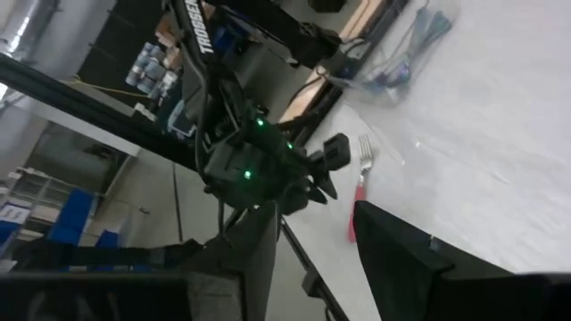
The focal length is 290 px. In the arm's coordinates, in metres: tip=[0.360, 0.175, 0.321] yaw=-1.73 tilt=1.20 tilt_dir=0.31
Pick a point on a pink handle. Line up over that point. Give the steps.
Pink handle: pixel (359, 193)
Where the gripper would land: (547, 309)
Error right in the image ≈ -0.185 m
Error up in the image ≈ 0.208 m
Image right, in the arm's axes = (cos(yaw), sin(yaw)) = (cos(-1.73), sin(-1.73)) = (-0.159, -0.987)
Image up, in the arm's axes = (-sin(yaw), cos(yaw)) = (0.987, -0.159)
Move = error right × image right + error up × image up = -0.185 × (-0.159, -0.987) + 0.208 × (0.987, -0.159) = (0.235, 0.150) m
Target = tip + move = (0.360, 0.175) + (0.235, 0.150) = (0.595, 0.325) m
Length of the move = √(0.235² + 0.150²) = 0.279 m
Already lined up (within 0.02 m)? 0.279 ≥ 0.02, so no
